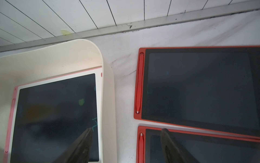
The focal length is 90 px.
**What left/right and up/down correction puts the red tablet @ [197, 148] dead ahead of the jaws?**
116 millimeters right, 71 millimeters down

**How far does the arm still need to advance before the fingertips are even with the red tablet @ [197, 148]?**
27 millimeters

